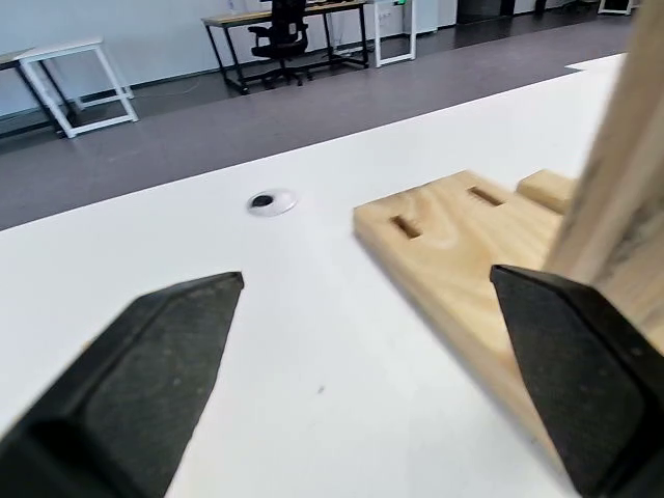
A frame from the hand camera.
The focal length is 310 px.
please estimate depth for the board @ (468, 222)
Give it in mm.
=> 268 millimetres
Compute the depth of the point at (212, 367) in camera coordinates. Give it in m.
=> 0.080 metres
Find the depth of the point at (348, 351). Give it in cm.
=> 21.8 centimetres
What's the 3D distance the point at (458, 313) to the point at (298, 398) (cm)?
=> 11.5 centimetres
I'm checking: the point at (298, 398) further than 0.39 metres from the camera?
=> nope
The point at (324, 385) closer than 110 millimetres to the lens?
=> nope
